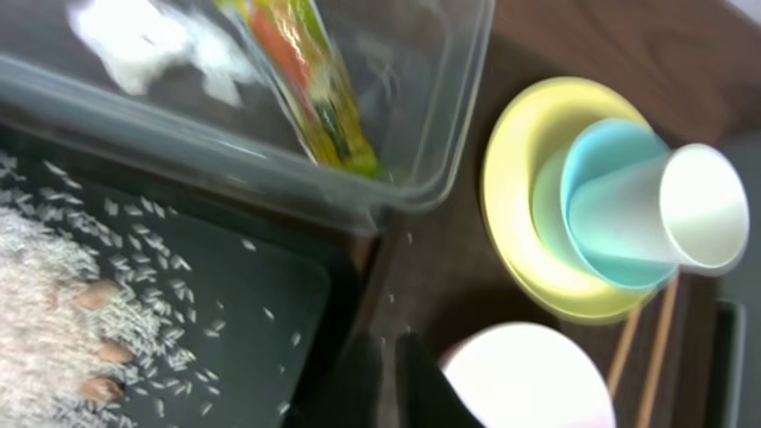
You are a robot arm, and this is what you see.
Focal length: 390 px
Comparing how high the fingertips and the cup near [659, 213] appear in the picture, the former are lower.
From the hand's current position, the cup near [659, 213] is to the right.
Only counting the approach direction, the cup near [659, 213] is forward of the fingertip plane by 12.3 cm.
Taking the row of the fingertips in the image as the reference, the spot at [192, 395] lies below it.
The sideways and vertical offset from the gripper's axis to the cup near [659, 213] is 15.6 cm to the right and 2.2 cm down.
